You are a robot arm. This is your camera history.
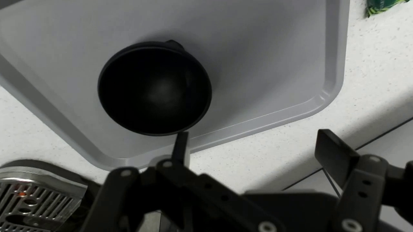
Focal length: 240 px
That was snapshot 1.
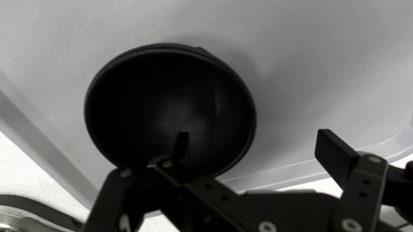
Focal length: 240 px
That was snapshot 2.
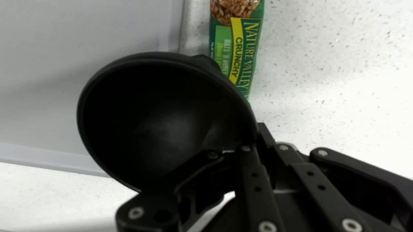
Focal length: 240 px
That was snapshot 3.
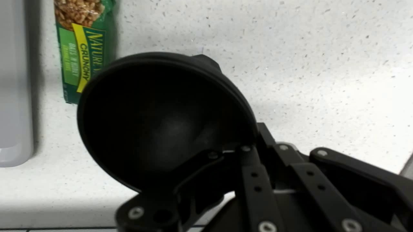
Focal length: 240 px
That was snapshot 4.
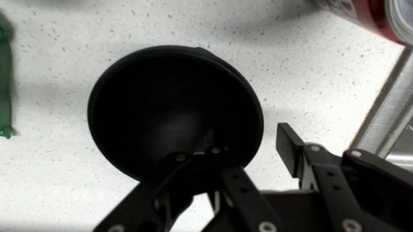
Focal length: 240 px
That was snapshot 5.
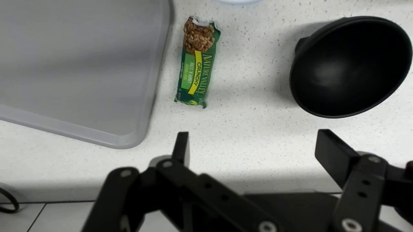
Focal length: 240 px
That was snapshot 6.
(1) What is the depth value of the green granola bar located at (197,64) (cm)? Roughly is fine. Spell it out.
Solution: Thirty centimetres.
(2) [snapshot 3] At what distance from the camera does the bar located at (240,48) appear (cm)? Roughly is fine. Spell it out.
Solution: Nineteen centimetres.
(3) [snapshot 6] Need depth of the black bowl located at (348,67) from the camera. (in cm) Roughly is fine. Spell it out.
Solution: Thirty-one centimetres.
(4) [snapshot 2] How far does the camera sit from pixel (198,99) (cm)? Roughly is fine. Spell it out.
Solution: Nineteen centimetres.
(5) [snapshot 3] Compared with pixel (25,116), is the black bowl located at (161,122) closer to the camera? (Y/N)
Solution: Y.
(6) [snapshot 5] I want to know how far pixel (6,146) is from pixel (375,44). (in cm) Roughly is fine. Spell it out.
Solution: Thirty-seven centimetres.
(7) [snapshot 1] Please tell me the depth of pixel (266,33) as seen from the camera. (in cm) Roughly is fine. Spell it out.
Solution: Twenty-nine centimetres.
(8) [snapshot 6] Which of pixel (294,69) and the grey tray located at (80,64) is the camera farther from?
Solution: The grey tray located at (80,64).
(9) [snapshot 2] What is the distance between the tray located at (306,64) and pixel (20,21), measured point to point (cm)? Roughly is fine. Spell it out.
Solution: Twenty-four centimetres.
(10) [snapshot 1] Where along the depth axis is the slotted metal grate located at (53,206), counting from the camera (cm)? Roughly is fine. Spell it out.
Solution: Forty-one centimetres.
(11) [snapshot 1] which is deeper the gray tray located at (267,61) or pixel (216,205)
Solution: The gray tray located at (267,61).
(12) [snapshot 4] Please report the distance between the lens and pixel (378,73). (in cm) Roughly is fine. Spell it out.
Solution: Twenty-three centimetres.
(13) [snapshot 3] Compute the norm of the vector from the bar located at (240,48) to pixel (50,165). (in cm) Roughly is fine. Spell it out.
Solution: Twenty-nine centimetres.
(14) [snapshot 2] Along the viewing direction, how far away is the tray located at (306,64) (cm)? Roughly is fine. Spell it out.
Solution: Twenty-one centimetres.
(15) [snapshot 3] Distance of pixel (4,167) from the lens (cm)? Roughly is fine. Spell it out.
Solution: Thirty-four centimetres.
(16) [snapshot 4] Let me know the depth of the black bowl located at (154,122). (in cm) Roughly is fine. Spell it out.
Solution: Nineteen centimetres.
